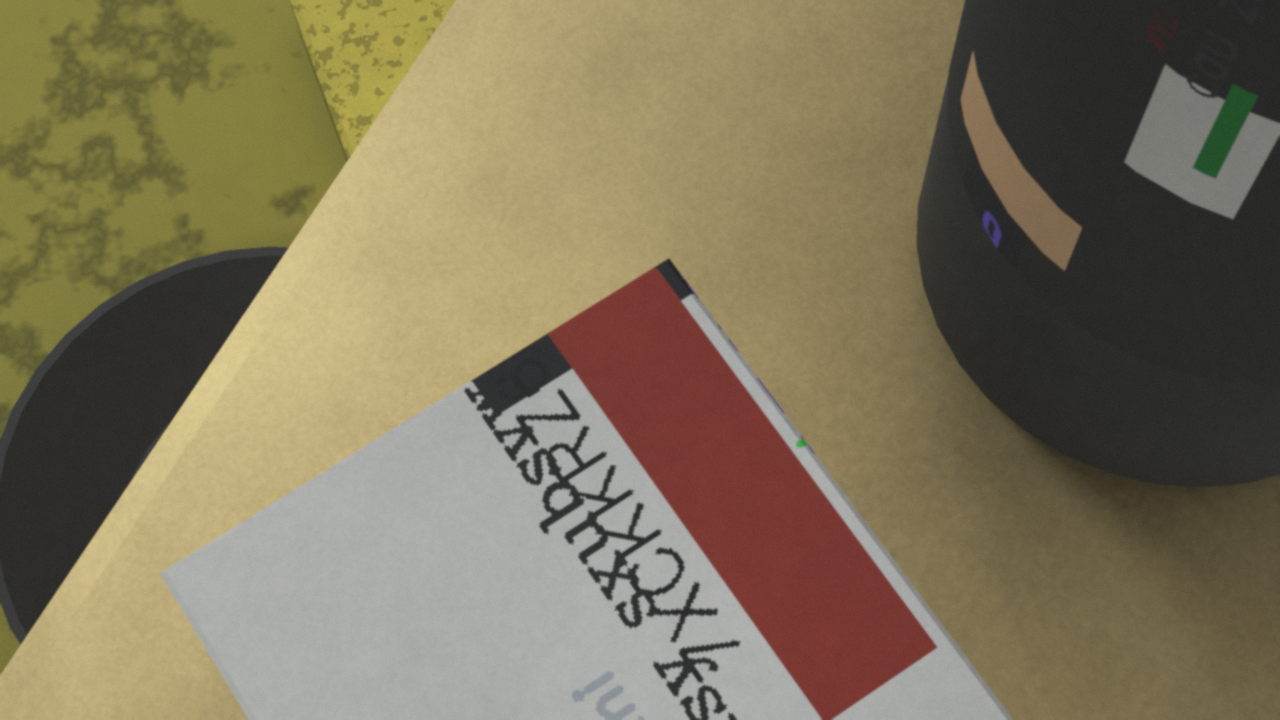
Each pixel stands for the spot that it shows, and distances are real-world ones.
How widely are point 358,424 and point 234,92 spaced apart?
0.399 meters

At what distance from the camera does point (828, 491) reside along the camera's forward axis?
276 mm

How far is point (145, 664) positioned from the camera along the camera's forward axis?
0.299 m

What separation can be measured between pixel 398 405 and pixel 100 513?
0.342 meters

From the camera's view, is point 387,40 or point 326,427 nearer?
point 326,427

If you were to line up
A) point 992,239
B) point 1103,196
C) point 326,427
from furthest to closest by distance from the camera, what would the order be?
point 326,427
point 992,239
point 1103,196

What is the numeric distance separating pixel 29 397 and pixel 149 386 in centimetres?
3.5

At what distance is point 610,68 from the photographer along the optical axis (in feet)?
1.090

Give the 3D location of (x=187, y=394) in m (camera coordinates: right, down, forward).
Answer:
(-0.134, 0.010, 0.645)

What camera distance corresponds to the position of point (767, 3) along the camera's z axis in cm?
33.6

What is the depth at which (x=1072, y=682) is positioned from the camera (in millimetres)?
296

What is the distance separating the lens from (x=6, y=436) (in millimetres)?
620

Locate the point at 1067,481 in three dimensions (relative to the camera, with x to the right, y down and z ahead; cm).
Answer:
(6.0, 1.7, 30.7)

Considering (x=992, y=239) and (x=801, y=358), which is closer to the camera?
(x=992, y=239)

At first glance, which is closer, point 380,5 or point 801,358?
point 801,358

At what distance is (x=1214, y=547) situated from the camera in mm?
303

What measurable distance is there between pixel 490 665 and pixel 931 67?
0.397 ft

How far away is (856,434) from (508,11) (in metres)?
0.086

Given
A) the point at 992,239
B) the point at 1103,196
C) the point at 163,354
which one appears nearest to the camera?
the point at 1103,196

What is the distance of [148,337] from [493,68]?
33.3 centimetres

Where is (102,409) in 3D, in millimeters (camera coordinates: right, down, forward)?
(-157, 14, 636)

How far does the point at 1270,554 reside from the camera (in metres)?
0.302

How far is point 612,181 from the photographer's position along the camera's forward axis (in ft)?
1.066
